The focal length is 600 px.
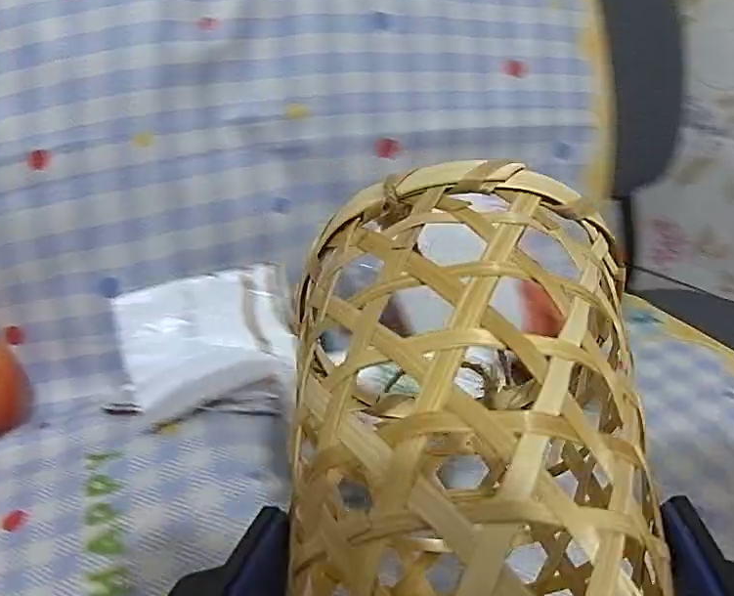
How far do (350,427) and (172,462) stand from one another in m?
0.23

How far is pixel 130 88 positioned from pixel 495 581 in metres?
0.37

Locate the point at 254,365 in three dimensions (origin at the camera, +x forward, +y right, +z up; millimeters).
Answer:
(354, -67, -39)

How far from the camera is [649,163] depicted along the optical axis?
51.9 cm

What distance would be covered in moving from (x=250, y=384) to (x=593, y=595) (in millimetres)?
291

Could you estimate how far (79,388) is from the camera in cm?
39.8

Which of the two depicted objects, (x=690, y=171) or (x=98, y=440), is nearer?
(x=98, y=440)

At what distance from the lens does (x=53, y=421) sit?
1.156ft

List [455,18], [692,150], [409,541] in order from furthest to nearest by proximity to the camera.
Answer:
[692,150] → [455,18] → [409,541]

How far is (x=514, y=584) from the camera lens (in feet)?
0.24

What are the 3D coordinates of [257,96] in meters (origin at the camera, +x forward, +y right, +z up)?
(0.393, -0.078, 0.137)

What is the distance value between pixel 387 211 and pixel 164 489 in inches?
8.11

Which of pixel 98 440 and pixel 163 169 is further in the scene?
pixel 163 169

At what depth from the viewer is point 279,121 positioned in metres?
0.40

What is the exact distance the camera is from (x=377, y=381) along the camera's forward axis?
107mm

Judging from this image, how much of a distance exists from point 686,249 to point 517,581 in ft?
2.20

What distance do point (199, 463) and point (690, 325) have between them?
0.38 m

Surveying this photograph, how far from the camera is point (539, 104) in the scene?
1.538 ft

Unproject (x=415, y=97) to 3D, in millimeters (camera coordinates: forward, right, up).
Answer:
(435, 32, 151)

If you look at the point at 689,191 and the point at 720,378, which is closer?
the point at 720,378

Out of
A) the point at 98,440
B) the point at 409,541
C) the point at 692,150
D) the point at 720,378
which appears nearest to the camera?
the point at 409,541

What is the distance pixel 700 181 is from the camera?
60.2 cm

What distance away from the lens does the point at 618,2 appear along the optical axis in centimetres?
47.7
